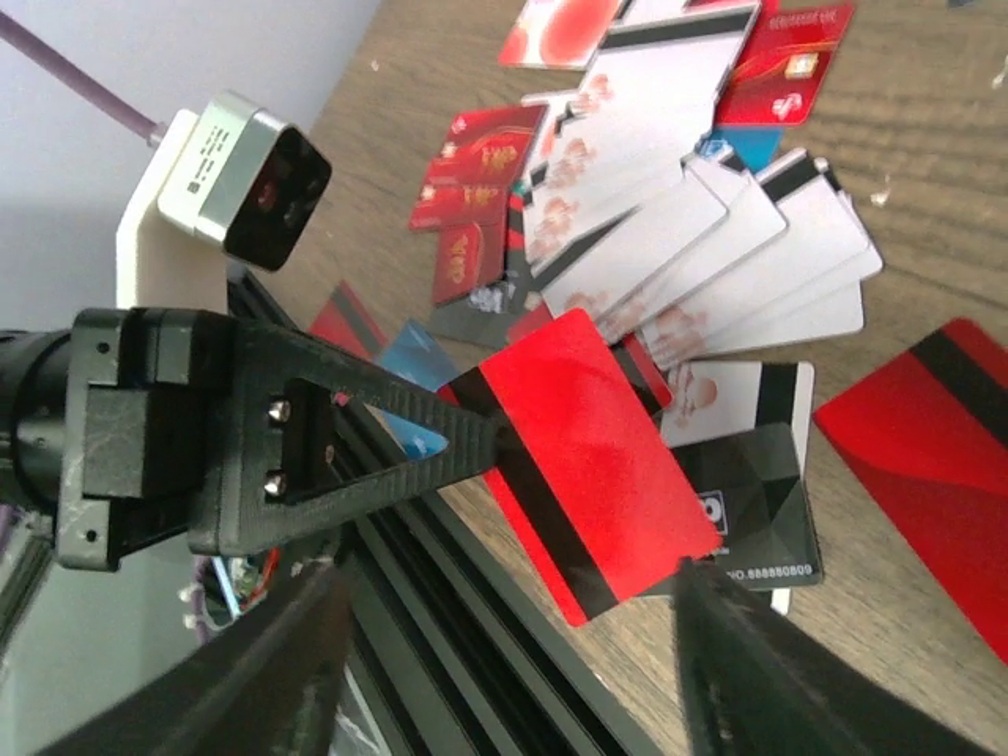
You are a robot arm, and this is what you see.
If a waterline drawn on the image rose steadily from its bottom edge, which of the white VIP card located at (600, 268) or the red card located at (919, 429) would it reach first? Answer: the red card
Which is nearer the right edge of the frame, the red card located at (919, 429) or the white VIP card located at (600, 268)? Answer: the red card
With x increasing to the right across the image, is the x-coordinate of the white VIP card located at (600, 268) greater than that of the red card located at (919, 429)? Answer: no
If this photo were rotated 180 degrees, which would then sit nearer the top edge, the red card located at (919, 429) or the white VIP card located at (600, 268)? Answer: the red card
